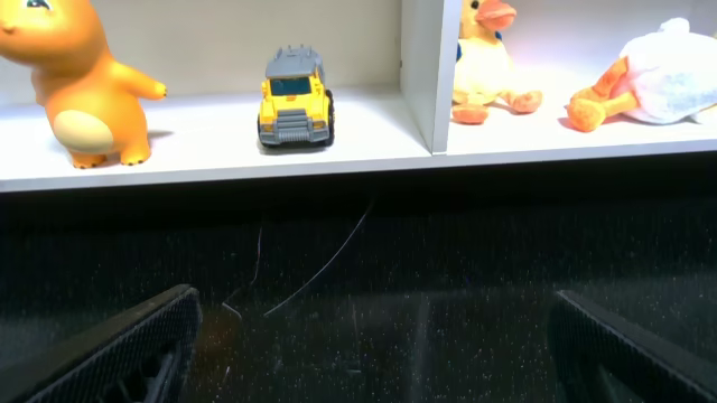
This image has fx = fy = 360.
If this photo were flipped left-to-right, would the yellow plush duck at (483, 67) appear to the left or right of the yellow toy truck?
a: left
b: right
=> a
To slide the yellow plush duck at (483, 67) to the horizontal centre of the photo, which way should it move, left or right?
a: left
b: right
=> a
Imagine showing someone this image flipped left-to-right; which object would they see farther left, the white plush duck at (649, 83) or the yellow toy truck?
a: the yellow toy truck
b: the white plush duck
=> b
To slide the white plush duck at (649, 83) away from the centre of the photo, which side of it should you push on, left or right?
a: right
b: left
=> b
